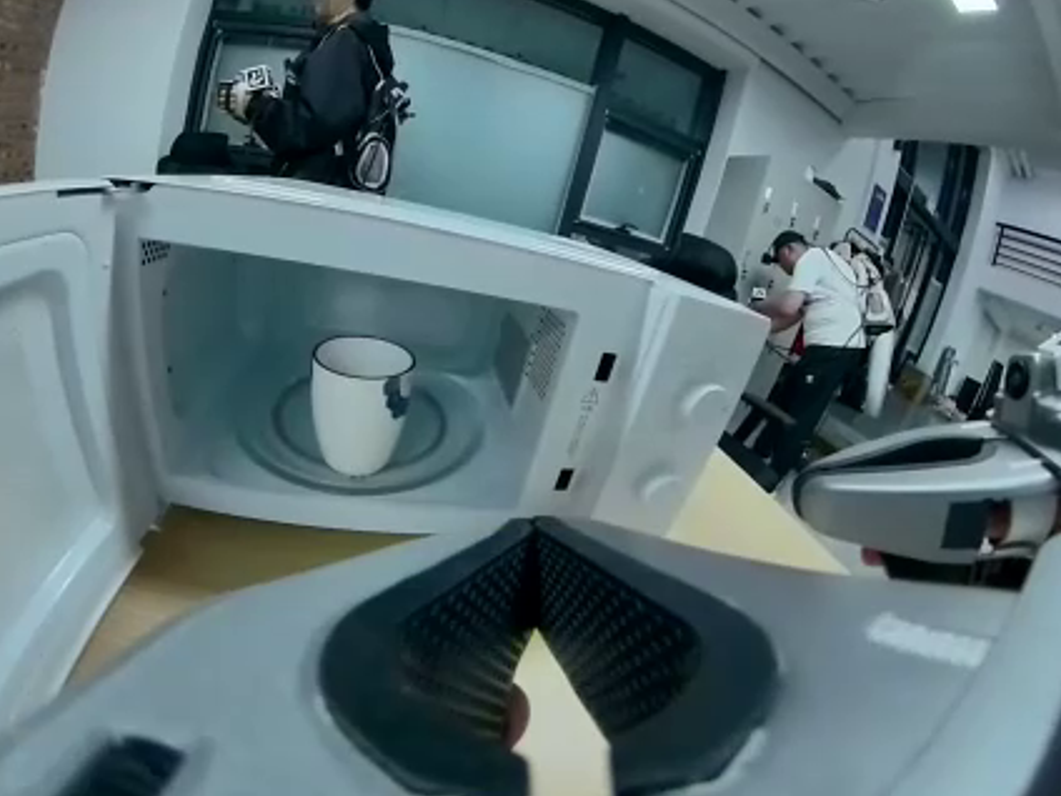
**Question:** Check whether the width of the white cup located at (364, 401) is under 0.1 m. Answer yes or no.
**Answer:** Yes.

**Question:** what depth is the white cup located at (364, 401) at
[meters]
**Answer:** 0.242 m.

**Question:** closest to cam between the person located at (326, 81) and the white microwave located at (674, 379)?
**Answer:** The white microwave.

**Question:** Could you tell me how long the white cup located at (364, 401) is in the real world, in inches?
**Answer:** 4.3 in.

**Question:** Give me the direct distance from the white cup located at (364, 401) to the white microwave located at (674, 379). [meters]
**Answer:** 0.206 m.

